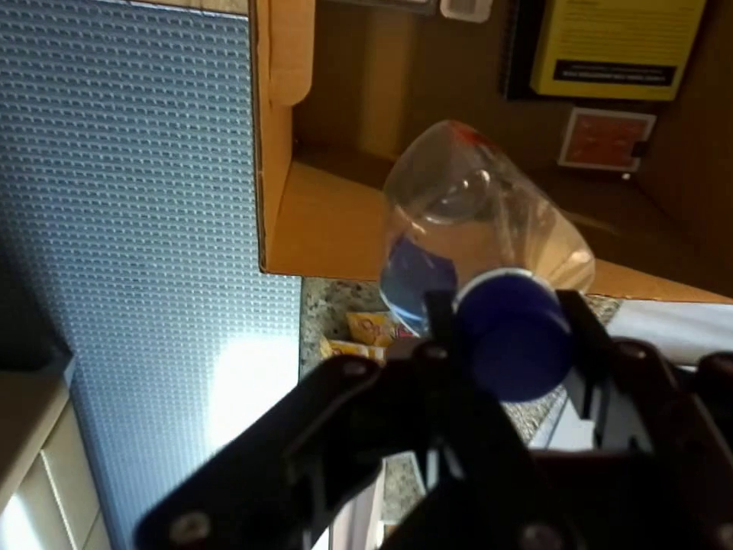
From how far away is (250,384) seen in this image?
1.96m

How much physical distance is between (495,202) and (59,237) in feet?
5.58

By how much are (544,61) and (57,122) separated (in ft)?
4.33

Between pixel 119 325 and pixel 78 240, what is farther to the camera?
pixel 119 325

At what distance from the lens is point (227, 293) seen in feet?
5.71

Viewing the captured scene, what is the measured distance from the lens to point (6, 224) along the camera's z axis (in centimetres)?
159.9

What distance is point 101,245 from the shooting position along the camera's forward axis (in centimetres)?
164.4

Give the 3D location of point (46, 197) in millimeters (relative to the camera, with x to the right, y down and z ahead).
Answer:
(-851, -207, 1558)

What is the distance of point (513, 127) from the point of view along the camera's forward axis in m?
0.60

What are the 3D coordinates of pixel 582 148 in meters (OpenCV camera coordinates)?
(0.236, -0.138, 0.596)

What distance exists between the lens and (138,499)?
2.28m

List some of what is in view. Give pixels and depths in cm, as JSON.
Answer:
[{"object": "red card pack", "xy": [605, 139], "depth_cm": 58.9}, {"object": "yellow book", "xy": [618, 45], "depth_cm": 51.4}]

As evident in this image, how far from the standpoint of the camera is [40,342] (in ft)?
6.01

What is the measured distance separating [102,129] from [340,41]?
1.11 metres

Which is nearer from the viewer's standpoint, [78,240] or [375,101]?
[375,101]

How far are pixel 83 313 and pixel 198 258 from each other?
1.389ft

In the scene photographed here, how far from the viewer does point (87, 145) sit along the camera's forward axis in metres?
1.48

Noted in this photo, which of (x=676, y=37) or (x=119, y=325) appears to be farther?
(x=119, y=325)
